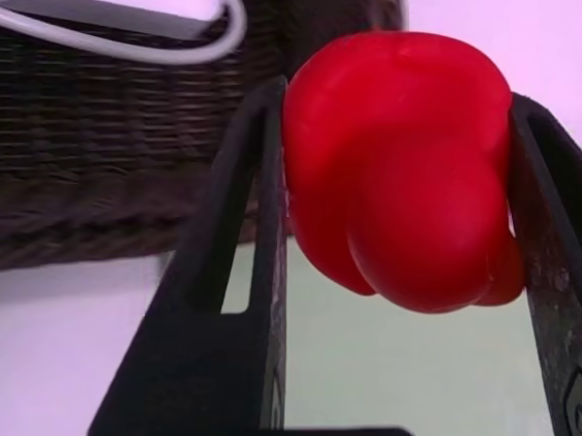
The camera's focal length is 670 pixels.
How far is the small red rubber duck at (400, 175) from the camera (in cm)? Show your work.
Real size ≈ 4.5 cm
Edge pixels: (392, 32), (409, 309)
Size in pixels = √((409 - 392)² + (309 - 32)²) = 278 px
Depth = focal length × real size / size in pixels = 670 × 4.5 / 278 = 10.8 cm
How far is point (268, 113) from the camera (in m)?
0.111
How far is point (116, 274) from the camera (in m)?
0.307
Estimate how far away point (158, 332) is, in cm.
7.2
